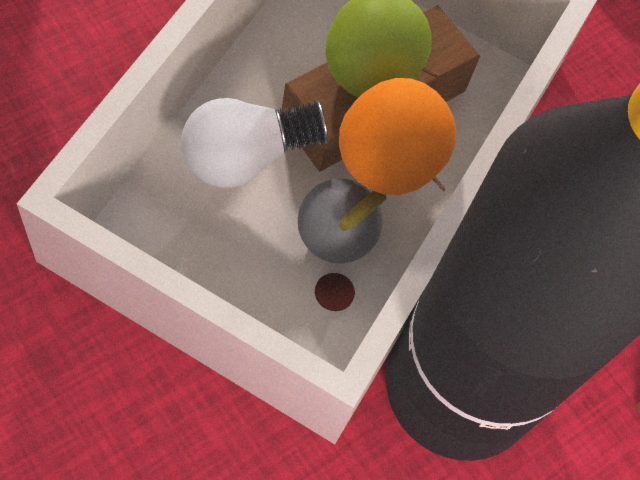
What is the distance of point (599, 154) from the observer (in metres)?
0.350

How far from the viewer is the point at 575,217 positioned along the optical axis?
1.185 ft

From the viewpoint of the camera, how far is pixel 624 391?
2.018 feet

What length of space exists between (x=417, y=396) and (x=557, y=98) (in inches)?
9.94

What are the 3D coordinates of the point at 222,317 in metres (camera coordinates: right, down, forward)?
(-0.049, 0.039, 0.528)

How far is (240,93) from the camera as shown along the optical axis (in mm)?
667

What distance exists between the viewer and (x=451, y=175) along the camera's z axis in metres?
0.659

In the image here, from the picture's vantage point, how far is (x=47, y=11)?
68.0 cm

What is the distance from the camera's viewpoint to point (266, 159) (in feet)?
1.932

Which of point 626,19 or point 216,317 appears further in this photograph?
point 626,19

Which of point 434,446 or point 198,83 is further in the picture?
point 198,83

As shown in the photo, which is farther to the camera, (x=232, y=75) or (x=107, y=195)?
(x=232, y=75)

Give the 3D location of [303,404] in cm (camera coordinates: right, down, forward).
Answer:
(-0.9, 8.6, 55.5)

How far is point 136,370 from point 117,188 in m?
0.111

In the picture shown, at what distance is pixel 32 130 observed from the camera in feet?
2.111

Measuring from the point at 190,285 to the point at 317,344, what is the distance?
102mm

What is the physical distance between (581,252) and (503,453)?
0.835 ft

